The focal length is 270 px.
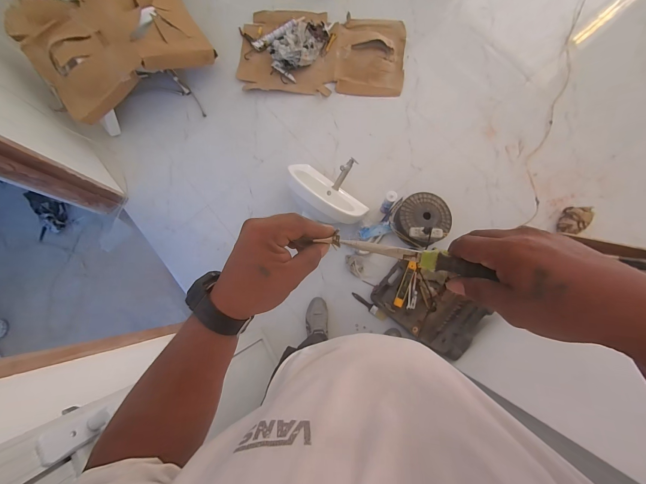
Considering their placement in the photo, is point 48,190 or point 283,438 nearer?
point 283,438

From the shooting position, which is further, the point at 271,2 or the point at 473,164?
the point at 271,2

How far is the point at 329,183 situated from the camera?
1.437 metres

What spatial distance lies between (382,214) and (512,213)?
2.298 feet

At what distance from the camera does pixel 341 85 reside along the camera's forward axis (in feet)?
5.427

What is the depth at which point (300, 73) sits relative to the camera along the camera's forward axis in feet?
5.535

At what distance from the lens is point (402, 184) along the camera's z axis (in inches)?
58.72

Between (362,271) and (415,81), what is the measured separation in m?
1.250

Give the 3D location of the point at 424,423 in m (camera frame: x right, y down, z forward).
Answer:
(0.094, 0.168, 0.252)

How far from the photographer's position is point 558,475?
0.711ft

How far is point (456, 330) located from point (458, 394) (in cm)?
89.6

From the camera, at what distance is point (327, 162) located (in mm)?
1550

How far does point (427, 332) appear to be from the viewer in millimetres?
1295

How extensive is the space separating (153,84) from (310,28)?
1009 mm

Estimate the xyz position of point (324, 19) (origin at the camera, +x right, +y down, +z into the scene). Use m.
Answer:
(0.009, -1.473, 1.807)

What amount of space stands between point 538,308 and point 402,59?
6.459 ft

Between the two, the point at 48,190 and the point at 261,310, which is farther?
the point at 48,190

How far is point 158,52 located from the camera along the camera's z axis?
4.729 feet

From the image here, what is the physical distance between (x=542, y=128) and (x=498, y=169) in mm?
415

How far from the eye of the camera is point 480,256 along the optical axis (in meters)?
0.238

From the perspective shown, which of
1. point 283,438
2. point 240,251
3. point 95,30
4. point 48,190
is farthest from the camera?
point 95,30

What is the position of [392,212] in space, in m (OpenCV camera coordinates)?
(0.372, -0.157, 1.459)

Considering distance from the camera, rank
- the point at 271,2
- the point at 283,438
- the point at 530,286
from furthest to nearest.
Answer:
the point at 271,2
the point at 283,438
the point at 530,286
